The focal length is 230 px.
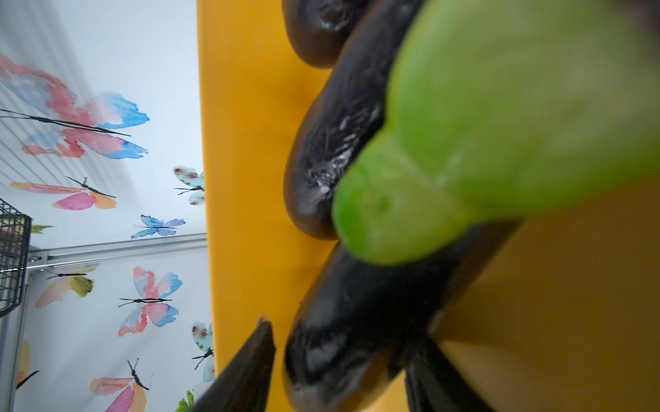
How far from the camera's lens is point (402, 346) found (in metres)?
0.07

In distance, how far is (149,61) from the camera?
0.21 meters

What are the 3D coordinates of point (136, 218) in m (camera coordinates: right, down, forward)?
(-0.403, 0.027, 0.475)

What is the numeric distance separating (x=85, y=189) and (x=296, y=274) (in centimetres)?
43.1

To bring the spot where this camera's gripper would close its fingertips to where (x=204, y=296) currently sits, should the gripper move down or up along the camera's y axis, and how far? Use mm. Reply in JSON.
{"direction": "down", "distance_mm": 182}

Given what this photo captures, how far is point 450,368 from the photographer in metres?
0.07

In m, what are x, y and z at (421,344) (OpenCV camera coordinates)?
(0.030, 0.044, 0.078)

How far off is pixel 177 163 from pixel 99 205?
18.6cm

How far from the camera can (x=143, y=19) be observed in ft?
0.59

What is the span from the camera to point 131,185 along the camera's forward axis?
37.3 cm

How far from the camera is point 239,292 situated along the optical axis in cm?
11.3

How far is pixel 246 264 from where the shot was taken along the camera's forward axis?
116mm

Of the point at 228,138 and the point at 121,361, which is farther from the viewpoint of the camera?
the point at 121,361

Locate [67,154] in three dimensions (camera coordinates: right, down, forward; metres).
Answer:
(-0.329, -0.058, 0.287)

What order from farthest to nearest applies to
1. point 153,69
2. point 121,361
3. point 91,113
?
1. point 121,361
2. point 91,113
3. point 153,69

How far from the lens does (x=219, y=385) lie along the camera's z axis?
0.209 feet

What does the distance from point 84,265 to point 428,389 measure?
764 millimetres

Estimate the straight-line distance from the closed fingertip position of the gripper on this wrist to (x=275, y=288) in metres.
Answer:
0.04

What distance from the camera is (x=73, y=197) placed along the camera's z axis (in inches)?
14.38

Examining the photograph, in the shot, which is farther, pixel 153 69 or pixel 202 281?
pixel 202 281

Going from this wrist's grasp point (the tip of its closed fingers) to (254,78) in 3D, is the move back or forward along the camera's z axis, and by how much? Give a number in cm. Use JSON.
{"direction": "forward", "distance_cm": 2.5}

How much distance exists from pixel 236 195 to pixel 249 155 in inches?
0.81

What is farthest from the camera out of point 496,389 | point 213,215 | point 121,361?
point 121,361

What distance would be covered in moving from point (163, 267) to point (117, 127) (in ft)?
1.49

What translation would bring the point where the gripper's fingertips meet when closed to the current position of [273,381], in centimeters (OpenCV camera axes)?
(-2.9, 3.1, 1.8)

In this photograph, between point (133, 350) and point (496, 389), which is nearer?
point (496, 389)
